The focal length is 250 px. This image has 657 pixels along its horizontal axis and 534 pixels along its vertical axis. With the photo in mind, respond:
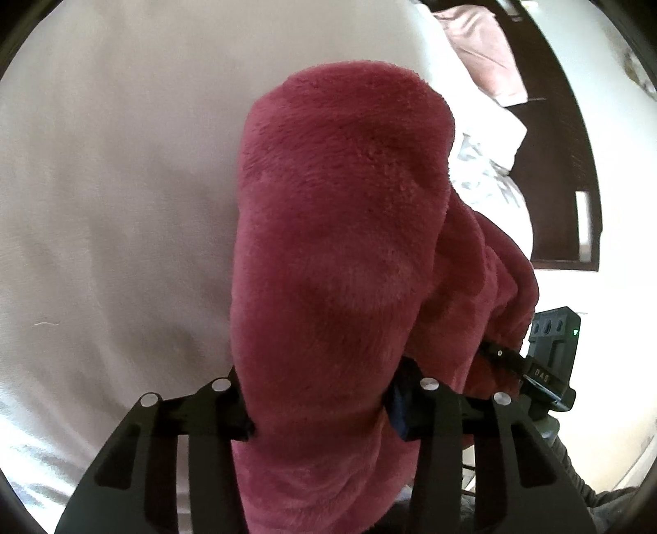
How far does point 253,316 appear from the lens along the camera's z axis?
0.235ft

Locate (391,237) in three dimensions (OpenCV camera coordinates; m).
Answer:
(0.019, -0.010, 0.073)

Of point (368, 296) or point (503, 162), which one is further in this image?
point (503, 162)

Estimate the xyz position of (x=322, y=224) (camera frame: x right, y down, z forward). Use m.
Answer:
(-0.001, -0.013, 0.069)

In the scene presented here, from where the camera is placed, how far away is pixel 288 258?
2.76 inches

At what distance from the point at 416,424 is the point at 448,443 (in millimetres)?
17

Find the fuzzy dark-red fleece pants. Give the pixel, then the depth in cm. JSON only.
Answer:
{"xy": [341, 255], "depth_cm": 7.0}

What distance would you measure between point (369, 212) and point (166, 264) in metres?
0.125

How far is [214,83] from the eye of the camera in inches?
4.93

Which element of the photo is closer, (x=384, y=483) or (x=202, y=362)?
(x=384, y=483)

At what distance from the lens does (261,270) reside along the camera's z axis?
71 mm

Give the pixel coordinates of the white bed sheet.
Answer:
(115, 185)

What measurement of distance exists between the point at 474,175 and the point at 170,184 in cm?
50.1

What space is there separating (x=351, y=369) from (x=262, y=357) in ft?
0.091

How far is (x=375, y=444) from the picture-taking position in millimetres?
91

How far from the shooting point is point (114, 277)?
109 millimetres

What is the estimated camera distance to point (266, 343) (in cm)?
7.1

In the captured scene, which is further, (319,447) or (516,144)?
(516,144)

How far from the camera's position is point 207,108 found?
127 mm
